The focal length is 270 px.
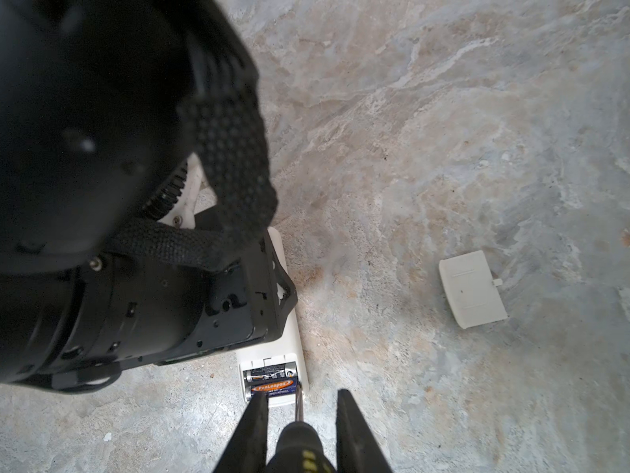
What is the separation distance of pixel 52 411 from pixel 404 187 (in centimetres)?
39.5

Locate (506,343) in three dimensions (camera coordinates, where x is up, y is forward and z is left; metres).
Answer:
(-0.072, 0.197, -0.137)

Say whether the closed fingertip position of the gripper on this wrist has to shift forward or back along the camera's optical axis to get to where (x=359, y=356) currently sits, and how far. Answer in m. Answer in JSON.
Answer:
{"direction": "forward", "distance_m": 0.118}

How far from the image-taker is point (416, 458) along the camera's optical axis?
18.7cm

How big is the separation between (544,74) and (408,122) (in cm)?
10.7

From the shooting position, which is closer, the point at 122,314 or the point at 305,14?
the point at 122,314

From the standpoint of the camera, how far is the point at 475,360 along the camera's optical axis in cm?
19.7

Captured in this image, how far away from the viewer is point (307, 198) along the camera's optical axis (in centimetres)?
24.7

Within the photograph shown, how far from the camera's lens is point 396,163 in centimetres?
24.1

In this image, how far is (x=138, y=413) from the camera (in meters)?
0.22

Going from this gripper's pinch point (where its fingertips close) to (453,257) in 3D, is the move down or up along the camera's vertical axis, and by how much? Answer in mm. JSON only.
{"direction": "up", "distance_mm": 41}

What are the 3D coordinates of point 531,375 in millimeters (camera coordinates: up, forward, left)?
(-91, 190, -150)

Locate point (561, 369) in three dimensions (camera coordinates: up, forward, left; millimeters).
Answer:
(-85, 189, -168)

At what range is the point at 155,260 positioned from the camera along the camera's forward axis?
9.8 cm

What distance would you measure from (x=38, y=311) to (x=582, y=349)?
29.0 centimetres

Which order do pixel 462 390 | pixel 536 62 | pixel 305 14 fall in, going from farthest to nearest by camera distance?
pixel 305 14 > pixel 536 62 > pixel 462 390

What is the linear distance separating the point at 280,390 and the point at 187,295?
12.4 centimetres

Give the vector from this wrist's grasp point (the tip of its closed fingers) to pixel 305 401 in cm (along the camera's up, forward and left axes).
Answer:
(-6.8, 11.6, 0.0)

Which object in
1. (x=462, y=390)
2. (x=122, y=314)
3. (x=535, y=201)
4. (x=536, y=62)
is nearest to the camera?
(x=122, y=314)

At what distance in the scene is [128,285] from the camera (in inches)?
3.44

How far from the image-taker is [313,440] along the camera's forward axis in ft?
0.25

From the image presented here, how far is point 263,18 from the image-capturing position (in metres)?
0.30

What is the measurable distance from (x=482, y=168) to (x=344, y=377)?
193 mm

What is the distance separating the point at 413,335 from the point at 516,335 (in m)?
0.07

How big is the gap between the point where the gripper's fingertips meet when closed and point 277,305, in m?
0.06

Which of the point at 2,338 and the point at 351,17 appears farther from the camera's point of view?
the point at 351,17

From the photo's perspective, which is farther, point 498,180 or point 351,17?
point 351,17
